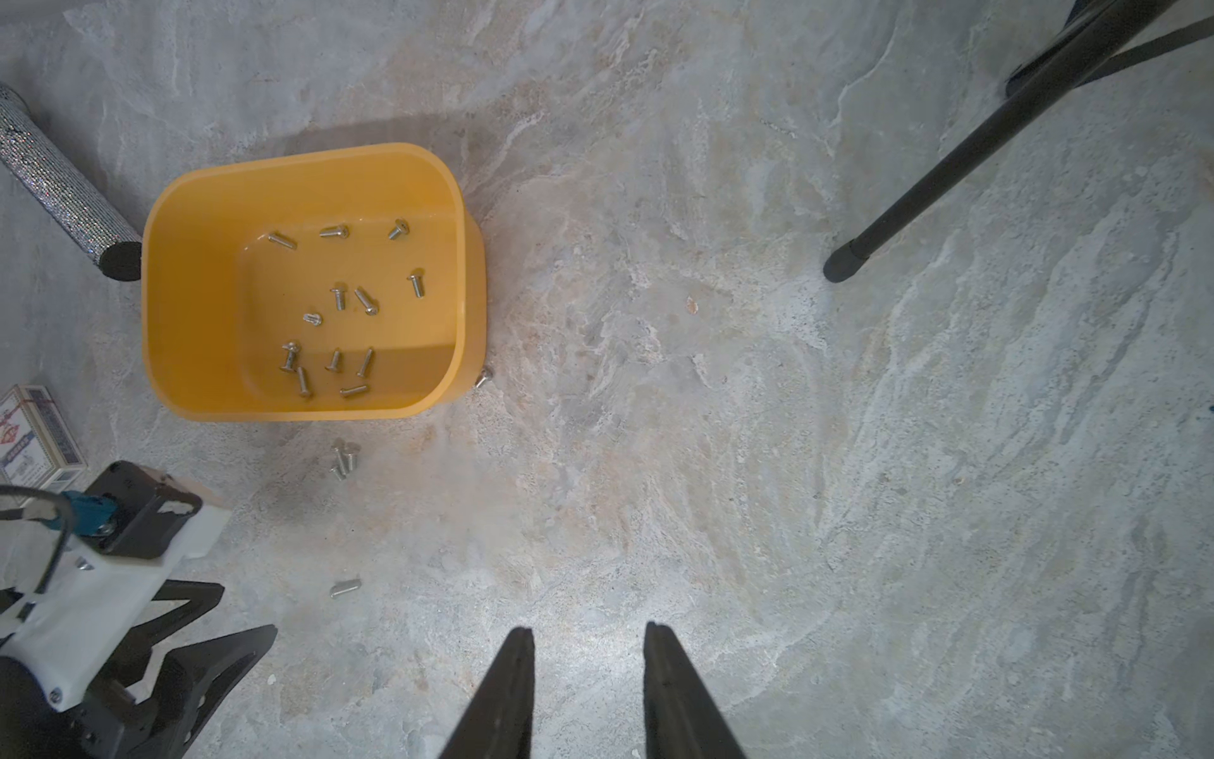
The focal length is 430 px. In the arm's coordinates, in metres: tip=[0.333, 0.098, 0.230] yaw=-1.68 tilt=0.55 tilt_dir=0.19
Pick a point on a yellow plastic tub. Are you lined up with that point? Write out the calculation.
Yellow plastic tub: pixel (234, 288)
Where the gripper would land: (644, 496)
Offset right in the picture: about -0.349 m
Offset up in the picture: about 0.154 m
Picture right, in the arm's axes = (cos(yaw), sin(yaw)) = (cos(-1.68), sin(-1.68)) = (-0.109, -0.994)
Picture up, in the arm's axes = (-sin(yaw), cos(yaw)) = (0.994, -0.109)
Move = offset right * picture right + offset up * picture up = -0.349 * (-0.109, -0.994) + 0.154 * (0.994, -0.109) = (0.191, 0.330) m
New position = tip + move = (0.333, 0.098) + (0.191, 0.330) = (0.524, 0.428) m
Distance to move = sqrt(0.191^2 + 0.330^2) = 0.381 m
Lined up (within 0.02 m)? 0.381 >= 0.02, so no
